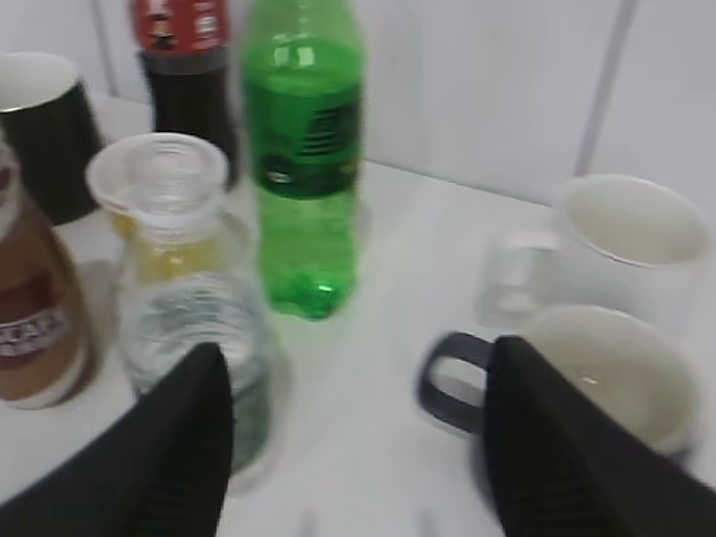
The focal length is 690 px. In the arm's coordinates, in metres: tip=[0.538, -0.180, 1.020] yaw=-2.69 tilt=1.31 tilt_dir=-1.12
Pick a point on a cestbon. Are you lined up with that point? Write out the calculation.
Cestbon: at (190, 304)
Where the gripper would land, going straight down: below the image
Gap right in the image ≈ -0.058 m
Gap up in the image ≈ 0.097 m
Image right, in the arm's axes = (cos(yaw), sin(yaw)) = (cos(-2.69), sin(-2.69)) = (-0.900, -0.436)
Image up, in the arm's axes = (-sin(yaw), cos(yaw)) = (0.436, -0.900)
Move = gap right · image right + gap up · image up = -0.058 · (-0.900, -0.436) + 0.097 · (0.436, -0.900) = (0.094, -0.062) m
Target = tip + move = (0.538, -0.180) + (0.094, -0.062) = (0.632, -0.242) m
Length of the move = √(0.094² + (-0.062)²) = 0.113 m
Lined up (within 0.02 m)? 0.113 ≥ 0.02, so no
